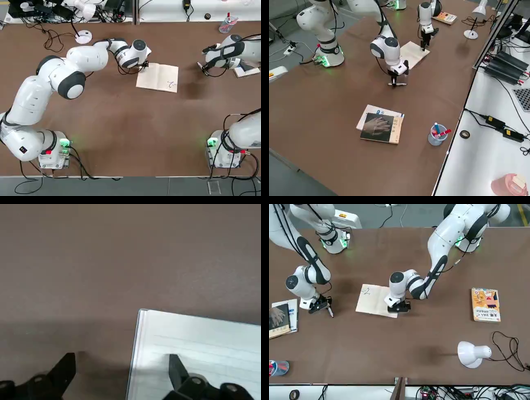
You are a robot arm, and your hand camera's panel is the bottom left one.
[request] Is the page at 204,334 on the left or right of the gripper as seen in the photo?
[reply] Easy: right.
